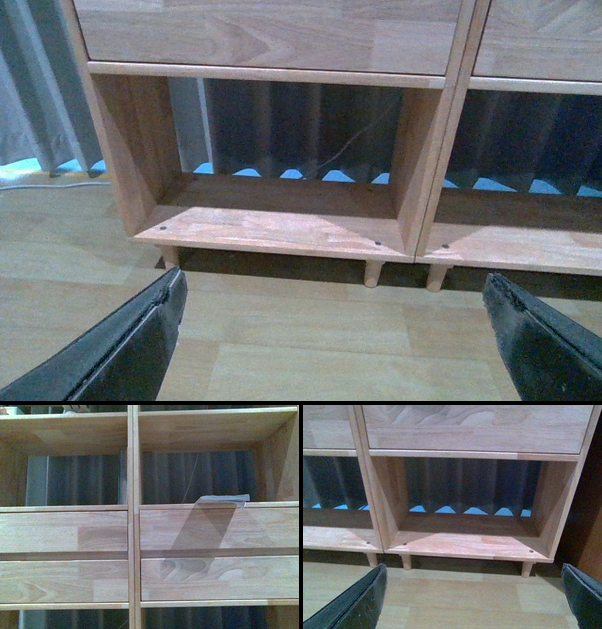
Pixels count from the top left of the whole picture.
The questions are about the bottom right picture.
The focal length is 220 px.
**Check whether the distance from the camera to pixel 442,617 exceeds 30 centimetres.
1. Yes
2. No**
1

